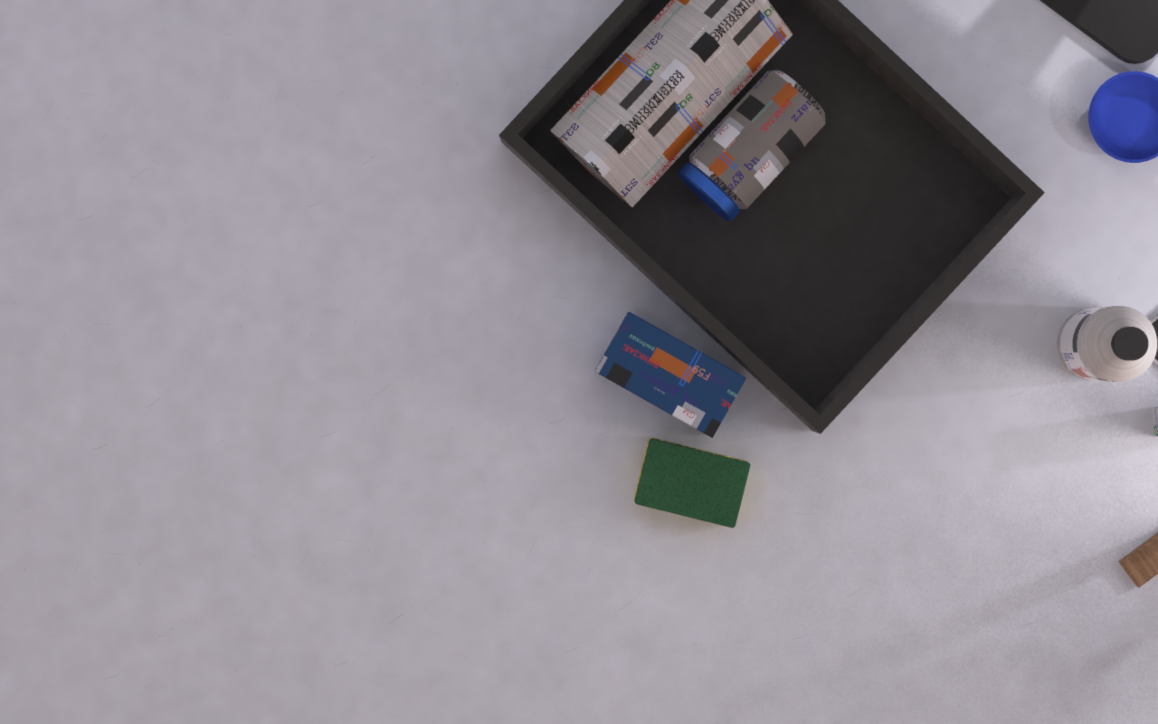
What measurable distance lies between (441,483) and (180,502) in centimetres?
24.8

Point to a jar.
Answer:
(753,144)

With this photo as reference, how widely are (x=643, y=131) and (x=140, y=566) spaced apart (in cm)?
62.7

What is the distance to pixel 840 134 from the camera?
6.990 feet

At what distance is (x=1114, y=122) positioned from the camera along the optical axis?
6.986 feet

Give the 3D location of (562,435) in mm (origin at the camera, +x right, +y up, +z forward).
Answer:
(-16, -70, 2136)

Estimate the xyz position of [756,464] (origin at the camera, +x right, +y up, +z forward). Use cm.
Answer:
(16.8, -9.7, 213.6)

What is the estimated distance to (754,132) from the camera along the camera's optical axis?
2059 mm

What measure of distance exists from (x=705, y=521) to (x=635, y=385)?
0.164 metres

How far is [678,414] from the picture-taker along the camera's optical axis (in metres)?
2.060

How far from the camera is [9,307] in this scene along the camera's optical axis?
84.06 inches

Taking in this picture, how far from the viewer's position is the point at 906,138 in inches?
83.88

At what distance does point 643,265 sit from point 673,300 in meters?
0.058

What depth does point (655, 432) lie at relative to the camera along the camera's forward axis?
2135 millimetres

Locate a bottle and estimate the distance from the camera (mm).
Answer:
(1107, 344), 2005 mm

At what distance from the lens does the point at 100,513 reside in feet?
7.009
